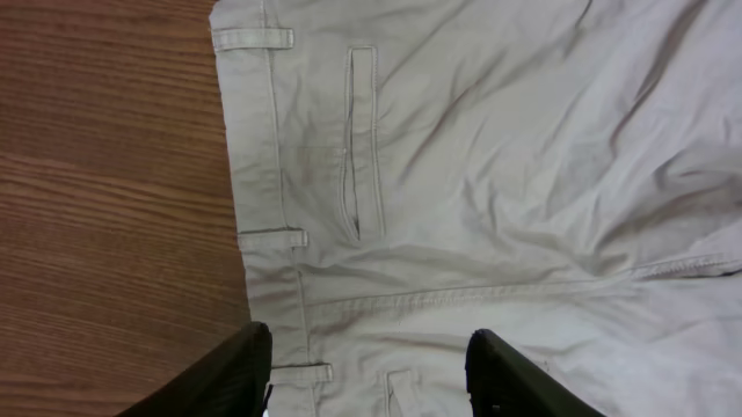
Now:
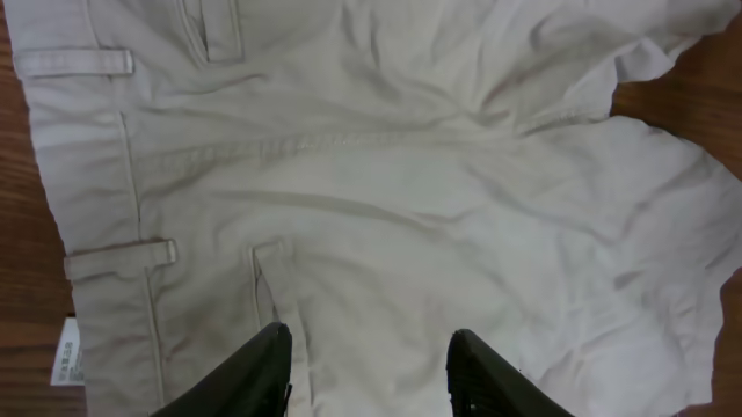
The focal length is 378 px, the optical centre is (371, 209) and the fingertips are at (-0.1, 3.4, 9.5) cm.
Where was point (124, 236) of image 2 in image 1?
[299, 359]
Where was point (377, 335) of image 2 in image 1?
out of view
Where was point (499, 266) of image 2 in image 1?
[611, 395]
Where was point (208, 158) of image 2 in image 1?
[356, 308]
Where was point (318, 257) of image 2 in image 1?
[438, 384]
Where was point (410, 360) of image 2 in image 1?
out of view
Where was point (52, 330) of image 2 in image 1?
out of view
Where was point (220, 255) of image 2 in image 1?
[364, 377]
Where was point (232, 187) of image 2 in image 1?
[374, 330]
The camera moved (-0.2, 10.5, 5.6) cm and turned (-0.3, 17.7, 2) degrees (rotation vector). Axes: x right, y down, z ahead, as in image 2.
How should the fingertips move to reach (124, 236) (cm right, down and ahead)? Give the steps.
Same point in image 1: (299, 359)
Lens distortion: small
Without the rotation = (299, 359) rotated by (0.3, -17.7, -2) degrees = (172, 379)
Parallax in y = 379 − 236 = 143 px
Pixels from centre = 379 − 209 = 170 px
Depth = (focal length × move down − pixels from centre × move ahead) / parallax = (378 × 10.5 − 170 × 5.6) / 143 = (3969 − 952) / 143 = 3017 / 143 = 21.1 cm
Right of the camera ≈ -14.0 cm
Down from the camera ≈ 1.5 cm
Offset = (right, down, depth) − fingertips = (-14.0, 1.5, 21.1) − (-0.1, 3.4, 9.5) = (-13.9, -1.9, 11.6) cm
Between the fingers? no
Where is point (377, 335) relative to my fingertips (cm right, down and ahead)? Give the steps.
Same point in image 1: out of view, so can't triangulate
Depth by eye ≈ 26.4 cm
Right of the camera = (x − centre x) × depth / focal length = (377 − 371) × 26.4 / 378 = 0.4 cm
Down from the camera = (y − centre y) × depth / focal length = (335 − 209) × 26.4 / 378 = 8.8 cm
Offset = (right, down, depth) − fingertips = (0.4, 8.8, 26.4) − (-0.1, 3.4, 9.5) = (0.5, 5.4, 16.9) cm
Between the fingers? no
